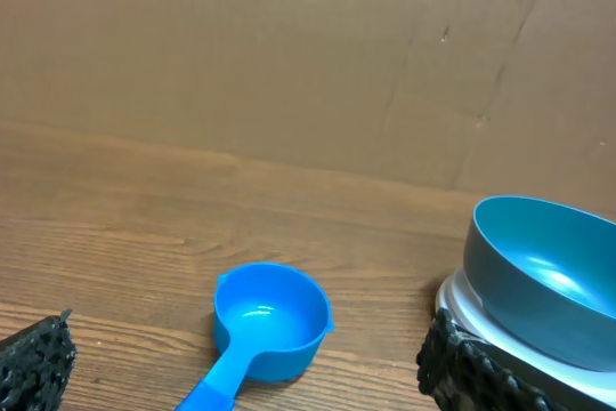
Which side would I find the blue scoop seen at (x=274, y=323) on relative to my fingers, left or right? Right.
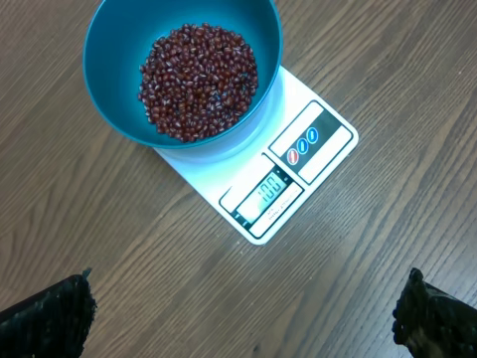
Which side would I find the blue bowl seen at (x=131, y=23) on relative to my fingers, left or right? Left.
